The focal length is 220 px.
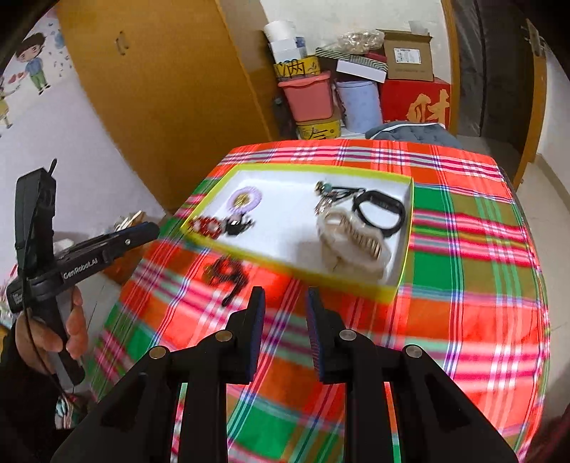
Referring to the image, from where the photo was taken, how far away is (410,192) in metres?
0.22

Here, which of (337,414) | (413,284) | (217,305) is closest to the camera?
(337,414)

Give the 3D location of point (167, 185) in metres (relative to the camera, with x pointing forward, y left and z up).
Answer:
(1.032, 0.614, 0.286)

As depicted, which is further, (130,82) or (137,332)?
(130,82)

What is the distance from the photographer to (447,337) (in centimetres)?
13.9

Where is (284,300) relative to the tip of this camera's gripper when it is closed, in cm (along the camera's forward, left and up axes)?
(8.4, 0.0, -2.5)

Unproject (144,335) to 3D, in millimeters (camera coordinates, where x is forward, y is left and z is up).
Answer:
(227, 184, -127)

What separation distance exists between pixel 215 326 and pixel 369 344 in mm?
186

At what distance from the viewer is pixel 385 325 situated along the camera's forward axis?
168 mm

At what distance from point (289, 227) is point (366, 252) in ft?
0.37

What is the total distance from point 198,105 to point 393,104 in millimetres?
860

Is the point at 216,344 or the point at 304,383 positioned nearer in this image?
the point at 216,344

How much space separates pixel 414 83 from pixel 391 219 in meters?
0.97

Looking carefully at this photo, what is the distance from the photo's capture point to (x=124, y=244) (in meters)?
0.16

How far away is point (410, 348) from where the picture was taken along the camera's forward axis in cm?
6.6

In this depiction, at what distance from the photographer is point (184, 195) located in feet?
3.53

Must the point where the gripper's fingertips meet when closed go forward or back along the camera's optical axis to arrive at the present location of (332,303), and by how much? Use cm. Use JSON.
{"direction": "forward", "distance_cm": 6.9}

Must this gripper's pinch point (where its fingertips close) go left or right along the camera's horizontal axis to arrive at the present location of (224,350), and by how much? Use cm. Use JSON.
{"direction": "left", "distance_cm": 2.3}

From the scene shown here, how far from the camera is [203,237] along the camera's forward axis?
0.26 m

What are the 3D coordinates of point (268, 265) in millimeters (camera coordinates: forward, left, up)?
(226, 15, -27)

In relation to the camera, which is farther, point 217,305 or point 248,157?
point 248,157

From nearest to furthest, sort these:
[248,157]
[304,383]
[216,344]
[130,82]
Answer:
[216,344] → [304,383] → [248,157] → [130,82]

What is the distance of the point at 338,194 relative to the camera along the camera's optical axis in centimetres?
26.3

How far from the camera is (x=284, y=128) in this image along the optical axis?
86.0 cm

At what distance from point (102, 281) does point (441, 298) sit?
2.345ft

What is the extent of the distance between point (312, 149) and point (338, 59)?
0.67 m

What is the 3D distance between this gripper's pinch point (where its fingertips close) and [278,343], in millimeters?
83
